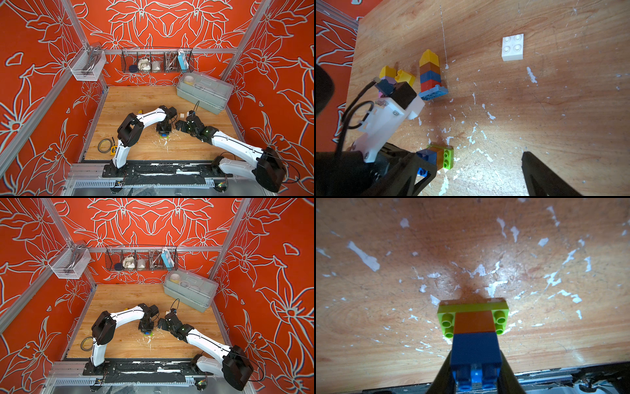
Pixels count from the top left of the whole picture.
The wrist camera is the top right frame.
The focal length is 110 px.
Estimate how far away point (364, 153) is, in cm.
11.6
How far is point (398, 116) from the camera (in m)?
0.141
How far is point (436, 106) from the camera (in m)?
0.256
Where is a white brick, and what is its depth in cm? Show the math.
Location: (512, 47)
Endpoints: (502, 47), (523, 47)
Apparent span = 523 - 502 = 21 px
Actual span ≈ 3.2 cm
Depth = focal length · actual span / apparent span = 110 · 3.2 / 21 = 16.8 cm
